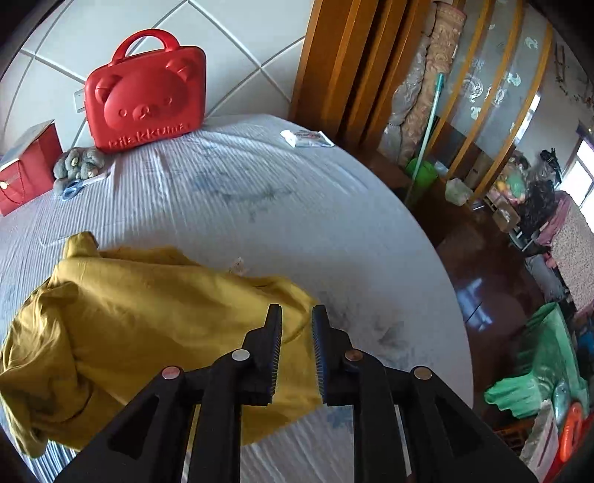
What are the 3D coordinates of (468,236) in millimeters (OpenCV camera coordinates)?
(2048, -175, 2137)

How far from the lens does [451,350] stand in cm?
26.0

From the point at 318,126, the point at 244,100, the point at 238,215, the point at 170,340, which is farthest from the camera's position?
the point at 318,126

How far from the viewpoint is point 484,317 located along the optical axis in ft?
4.806

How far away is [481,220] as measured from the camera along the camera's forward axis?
2509 millimetres

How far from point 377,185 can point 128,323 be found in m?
0.512

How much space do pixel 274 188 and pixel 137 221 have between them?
9.55 inches

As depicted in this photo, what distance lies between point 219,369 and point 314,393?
6.61 inches

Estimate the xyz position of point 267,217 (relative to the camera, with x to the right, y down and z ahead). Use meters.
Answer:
(-0.042, -0.053, 0.349)

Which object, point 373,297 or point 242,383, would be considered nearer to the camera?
point 242,383

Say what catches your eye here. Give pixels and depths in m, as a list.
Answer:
- small white packet (306, 138): 0.514 m

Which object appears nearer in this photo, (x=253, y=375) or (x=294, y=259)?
(x=253, y=375)

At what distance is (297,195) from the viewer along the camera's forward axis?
15.51 inches

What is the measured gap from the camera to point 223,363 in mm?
68

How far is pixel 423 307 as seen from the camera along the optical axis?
0.299 m

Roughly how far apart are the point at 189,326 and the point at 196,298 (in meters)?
0.031

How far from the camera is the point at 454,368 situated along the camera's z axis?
24.2cm

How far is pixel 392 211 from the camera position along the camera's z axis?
0.423m
